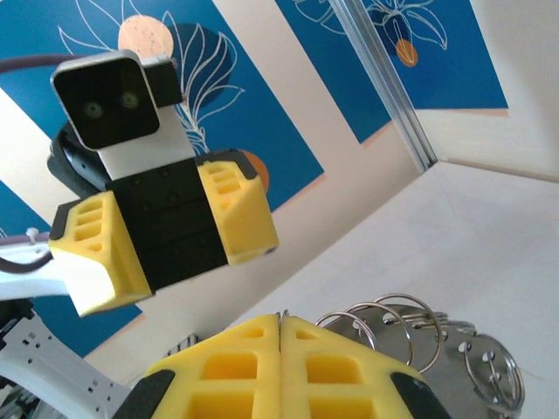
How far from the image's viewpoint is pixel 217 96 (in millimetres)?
708

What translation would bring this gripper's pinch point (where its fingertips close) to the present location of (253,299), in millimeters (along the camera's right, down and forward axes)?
(-61, 189, 752)

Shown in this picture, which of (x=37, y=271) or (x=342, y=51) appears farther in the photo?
(x=342, y=51)

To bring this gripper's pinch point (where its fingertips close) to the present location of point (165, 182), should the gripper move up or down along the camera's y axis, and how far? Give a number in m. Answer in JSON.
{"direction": "up", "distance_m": 0.049}

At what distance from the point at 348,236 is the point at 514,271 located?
35.3 centimetres

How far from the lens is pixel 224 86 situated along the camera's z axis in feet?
2.32

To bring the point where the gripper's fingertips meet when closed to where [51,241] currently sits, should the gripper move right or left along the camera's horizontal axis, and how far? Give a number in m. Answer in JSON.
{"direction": "left", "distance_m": 0.094}

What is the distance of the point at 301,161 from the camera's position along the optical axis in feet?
2.59

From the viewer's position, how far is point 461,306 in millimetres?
477

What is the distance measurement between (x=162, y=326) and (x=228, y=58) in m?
0.62

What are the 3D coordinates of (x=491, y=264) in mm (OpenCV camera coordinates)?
(315, 82, 501)

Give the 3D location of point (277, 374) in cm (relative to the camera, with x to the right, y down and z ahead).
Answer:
(0.0, 3.0, 6.3)

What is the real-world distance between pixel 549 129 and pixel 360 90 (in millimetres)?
379

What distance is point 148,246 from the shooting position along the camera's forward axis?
0.20 m

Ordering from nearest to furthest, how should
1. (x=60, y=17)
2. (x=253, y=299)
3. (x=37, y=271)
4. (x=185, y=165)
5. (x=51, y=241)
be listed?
(x=51, y=241), (x=185, y=165), (x=37, y=271), (x=60, y=17), (x=253, y=299)

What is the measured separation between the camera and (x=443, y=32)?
574mm

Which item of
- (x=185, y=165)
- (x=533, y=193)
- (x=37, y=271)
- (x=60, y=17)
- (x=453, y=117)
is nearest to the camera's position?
(x=185, y=165)

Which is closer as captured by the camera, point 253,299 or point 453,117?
point 453,117

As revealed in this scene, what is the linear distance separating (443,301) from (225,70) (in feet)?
1.91

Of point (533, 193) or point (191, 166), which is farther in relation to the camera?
point (533, 193)

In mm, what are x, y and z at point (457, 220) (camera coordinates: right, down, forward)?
(325, 20, 617)

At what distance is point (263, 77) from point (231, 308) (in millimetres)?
540

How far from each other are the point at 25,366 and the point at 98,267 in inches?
16.26

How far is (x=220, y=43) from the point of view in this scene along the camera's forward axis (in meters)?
0.68

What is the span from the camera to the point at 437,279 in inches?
21.21

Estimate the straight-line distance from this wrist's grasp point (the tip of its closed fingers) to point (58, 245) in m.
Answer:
0.10

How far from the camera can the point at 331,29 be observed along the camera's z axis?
2.398 ft
